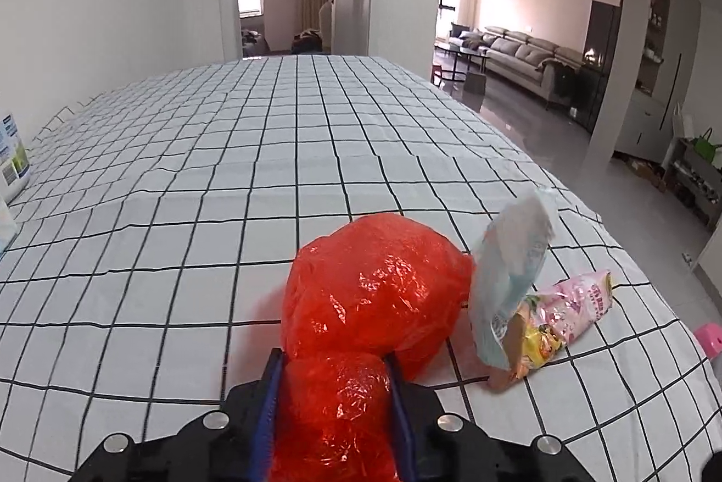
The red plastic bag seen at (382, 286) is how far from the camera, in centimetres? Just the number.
11.2
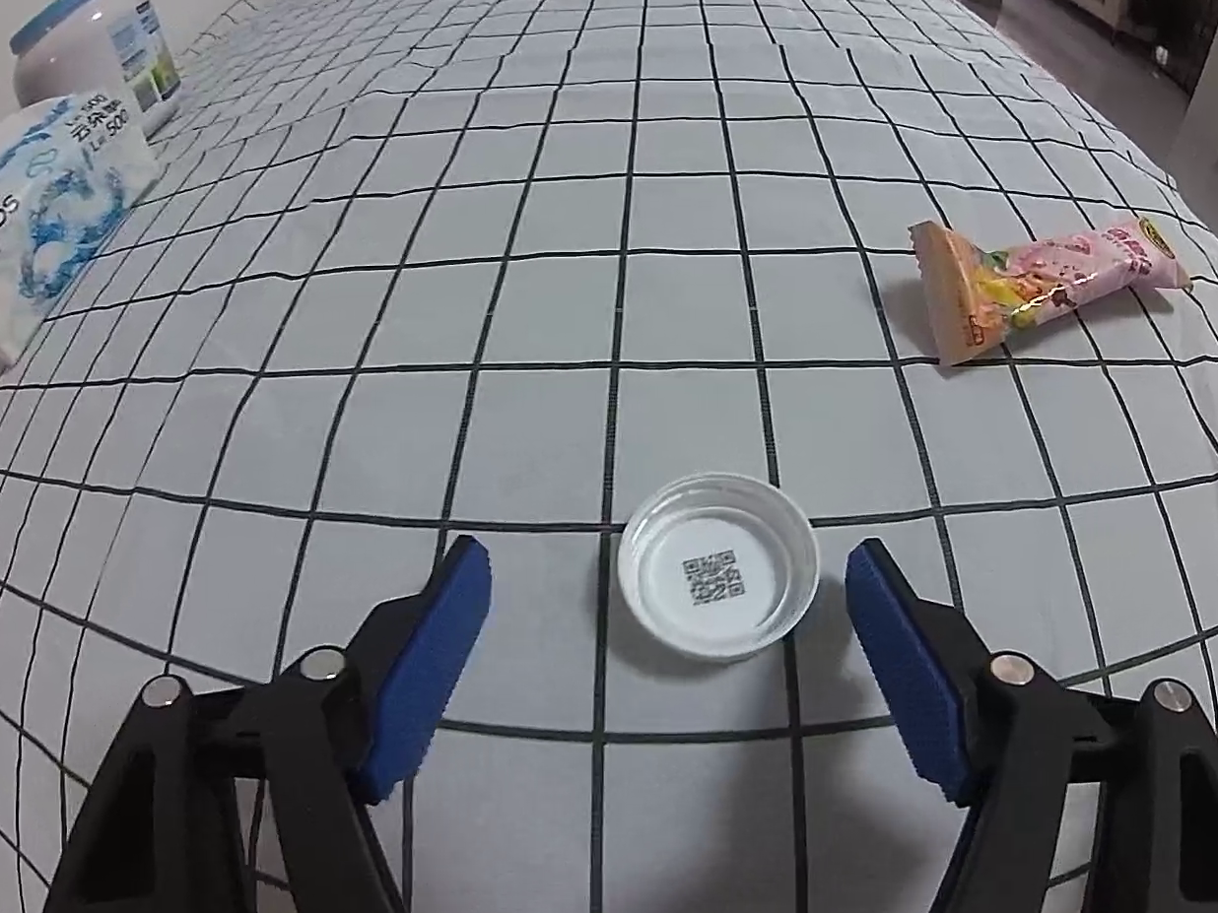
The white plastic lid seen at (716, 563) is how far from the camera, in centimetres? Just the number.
12.6
